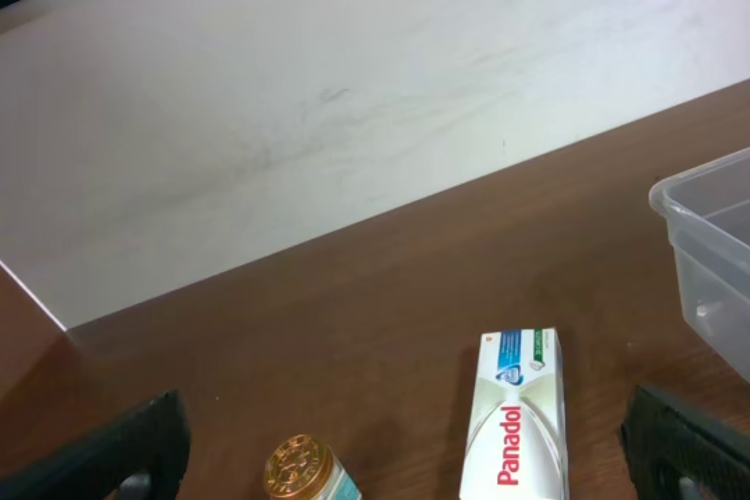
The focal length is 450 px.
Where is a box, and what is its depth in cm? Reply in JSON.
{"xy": [514, 457], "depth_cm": 23.3}
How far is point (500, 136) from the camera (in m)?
0.601
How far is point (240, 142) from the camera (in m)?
0.576
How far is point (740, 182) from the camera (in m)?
0.272
